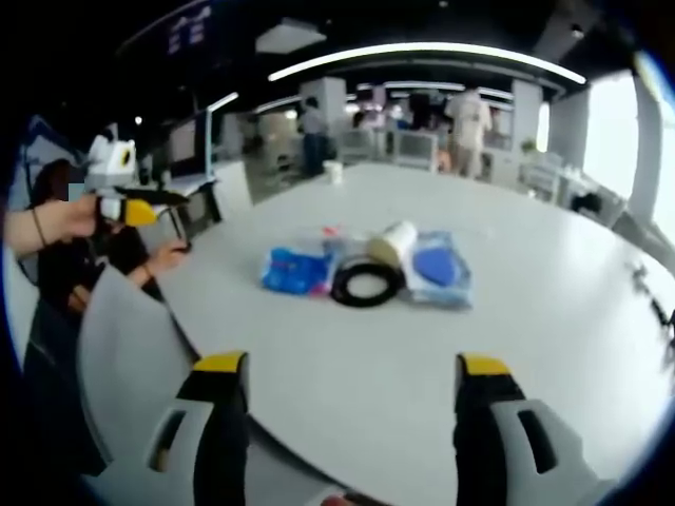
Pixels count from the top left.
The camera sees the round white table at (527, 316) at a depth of 278 millimeters.
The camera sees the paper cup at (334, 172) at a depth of 843 millimeters.
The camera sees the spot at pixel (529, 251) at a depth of 428 millimeters.
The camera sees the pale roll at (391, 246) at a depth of 360 millimeters.
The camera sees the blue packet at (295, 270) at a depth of 381 millimeters.
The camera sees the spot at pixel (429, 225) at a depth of 548 millimeters.
